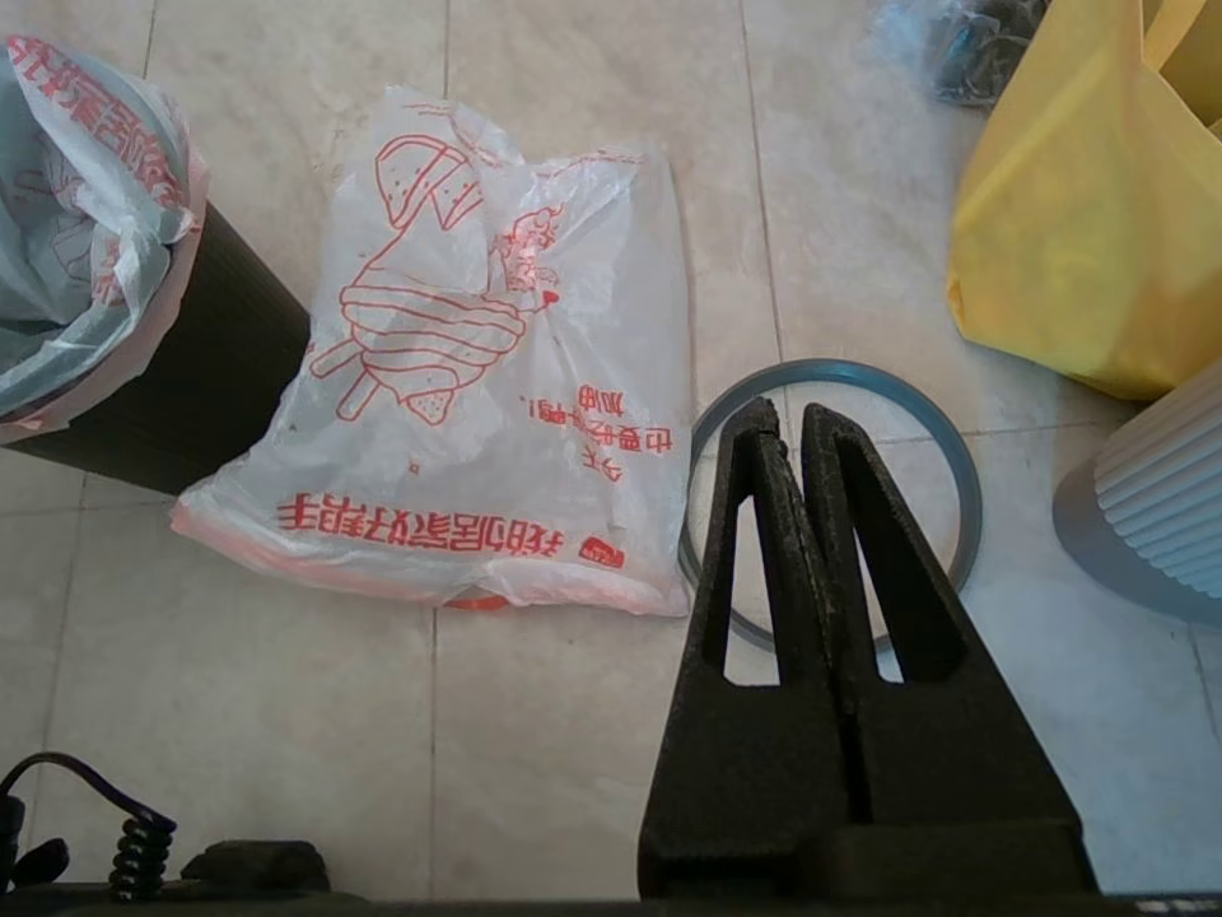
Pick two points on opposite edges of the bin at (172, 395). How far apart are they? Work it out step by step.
Actual size ≈ 18.4 cm
Edge pixels: (105, 475), (274, 276)
Size in the image = √((274 - 105)² + (475 - 276)²) = 261 px
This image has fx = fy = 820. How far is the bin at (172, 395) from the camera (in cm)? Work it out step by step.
Distance = focal length × actual size / size in the image = 820 × 18.4 / 261 = 57.8 cm
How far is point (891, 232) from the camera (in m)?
0.771
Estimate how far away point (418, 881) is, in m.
0.610
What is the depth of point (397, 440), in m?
0.598
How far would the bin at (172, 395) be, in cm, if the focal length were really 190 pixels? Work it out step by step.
Distance = focal length × actual size / size in the image = 190 × 18.4 / 261 = 13.4 cm
